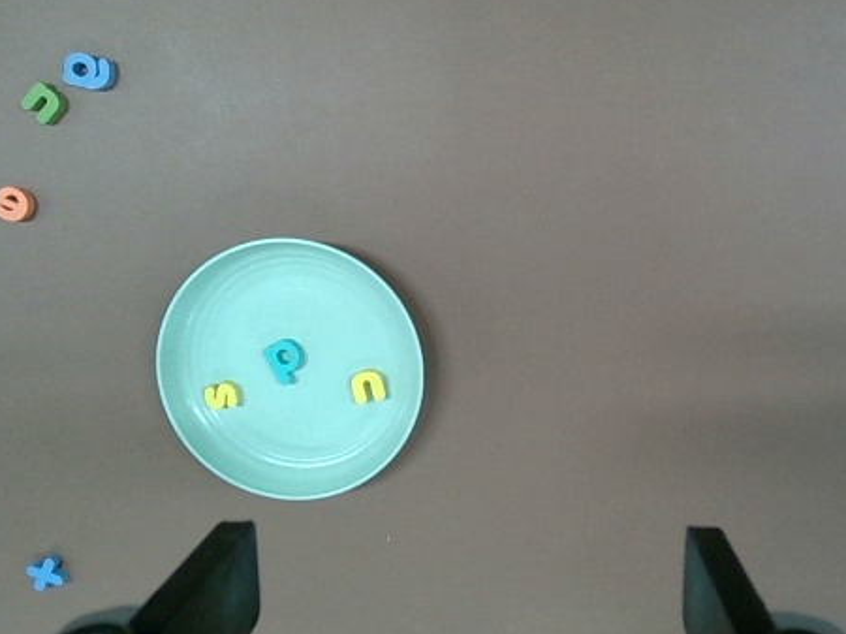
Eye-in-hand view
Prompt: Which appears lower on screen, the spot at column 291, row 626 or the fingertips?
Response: the spot at column 291, row 626

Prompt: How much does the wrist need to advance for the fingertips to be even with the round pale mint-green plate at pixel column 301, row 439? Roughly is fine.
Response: 0.39 metres

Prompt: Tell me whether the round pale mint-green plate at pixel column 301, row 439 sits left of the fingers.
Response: yes

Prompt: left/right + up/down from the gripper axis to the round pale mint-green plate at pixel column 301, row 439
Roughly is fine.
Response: 0.16 metres to the left, 0.11 metres down

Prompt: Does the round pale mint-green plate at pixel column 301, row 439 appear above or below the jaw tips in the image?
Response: above

